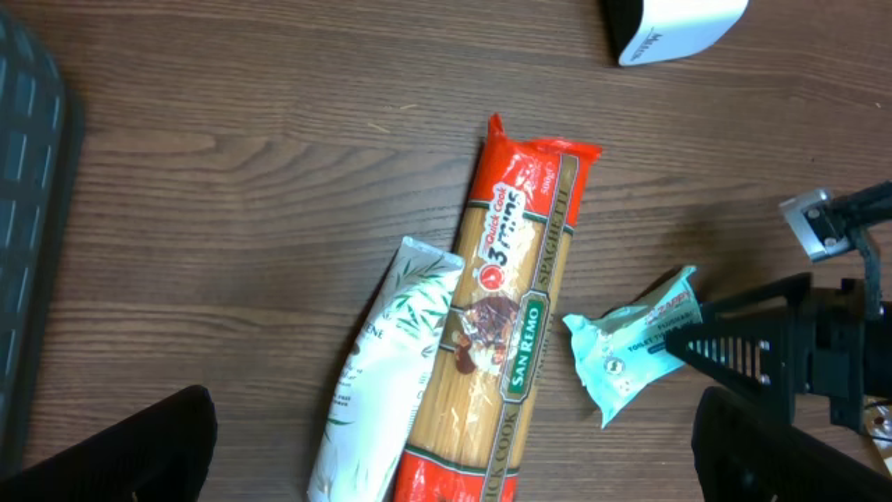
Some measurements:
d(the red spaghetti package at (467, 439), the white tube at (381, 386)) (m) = 0.073
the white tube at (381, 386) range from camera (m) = 0.295
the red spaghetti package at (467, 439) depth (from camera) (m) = 0.311
